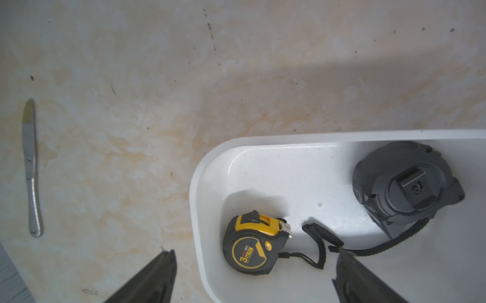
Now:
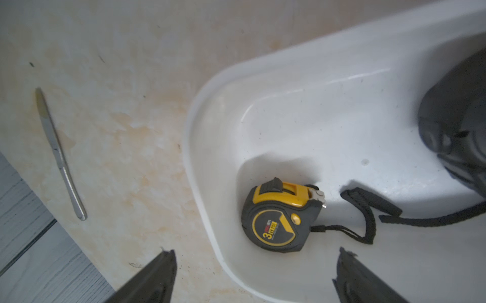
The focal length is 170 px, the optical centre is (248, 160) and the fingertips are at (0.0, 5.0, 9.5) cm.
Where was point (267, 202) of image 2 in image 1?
[247, 230]
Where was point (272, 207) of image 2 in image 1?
[251, 235]
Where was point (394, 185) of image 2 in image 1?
[338, 223]
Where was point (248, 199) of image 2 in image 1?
[230, 226]
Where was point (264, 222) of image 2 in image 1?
[243, 247]
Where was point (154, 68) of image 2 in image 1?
[163, 109]
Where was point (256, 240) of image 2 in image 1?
[233, 263]
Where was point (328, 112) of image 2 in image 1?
[297, 166]
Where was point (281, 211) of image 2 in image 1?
[257, 238]
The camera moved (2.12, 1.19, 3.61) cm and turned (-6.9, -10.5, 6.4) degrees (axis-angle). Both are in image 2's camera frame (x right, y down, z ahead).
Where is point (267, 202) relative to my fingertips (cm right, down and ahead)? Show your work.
Same point in image 1: (247, 230)
Lens distortion: small, but non-square pixels can throw off triangulation
Estimated depth ≈ 13.8 cm
Right of the camera ≈ 1.5 cm
Down from the camera ≈ 3.2 cm
Offset = (right, down, depth) - fingertips = (1.5, 3.2, 13.8) - (0.0, 5.0, 9.5) = (1.5, -1.8, 4.3) cm
Between the fingers? no
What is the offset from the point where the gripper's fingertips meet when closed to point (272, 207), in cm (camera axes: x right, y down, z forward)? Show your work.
Same point in image 1: (251, 235)
Lens distortion: small, but non-square pixels can throw off triangulation
Estimated depth ≈ 13.7 cm
Right of the camera ≈ 2.0 cm
Down from the camera ≈ 3.5 cm
Offset = (right, down, depth) - fingertips = (2.0, 3.5, 13.7) - (0.0, 5.0, 9.5) = (2.0, -1.5, 4.2) cm
Between the fingers? no
